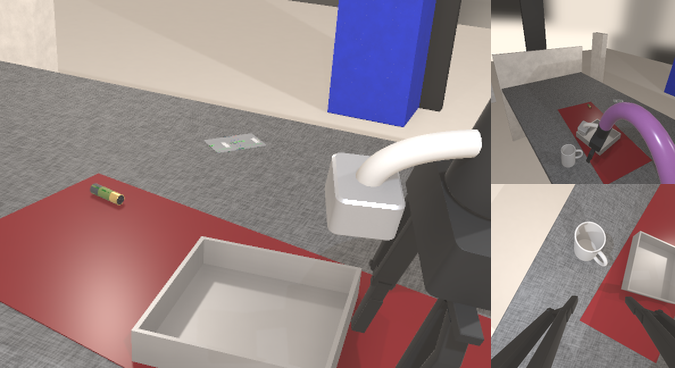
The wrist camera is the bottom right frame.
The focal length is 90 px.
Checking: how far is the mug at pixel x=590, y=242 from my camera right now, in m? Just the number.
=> 0.274
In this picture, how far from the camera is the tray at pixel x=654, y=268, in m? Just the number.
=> 0.290
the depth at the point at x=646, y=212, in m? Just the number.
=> 0.306
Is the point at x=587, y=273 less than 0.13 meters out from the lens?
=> No
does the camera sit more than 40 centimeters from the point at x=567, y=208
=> No
